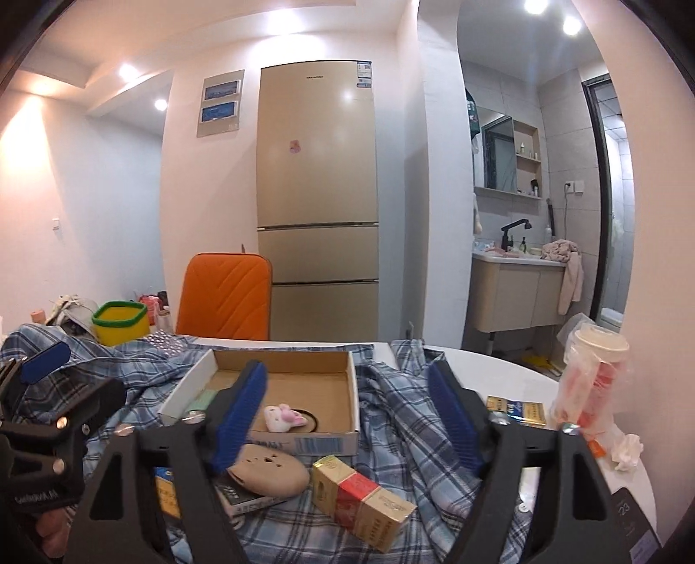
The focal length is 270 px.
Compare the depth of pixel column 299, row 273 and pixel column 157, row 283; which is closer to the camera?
pixel column 299, row 273
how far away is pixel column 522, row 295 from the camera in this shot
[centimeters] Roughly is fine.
128
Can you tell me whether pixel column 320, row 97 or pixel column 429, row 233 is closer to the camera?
pixel column 320, row 97
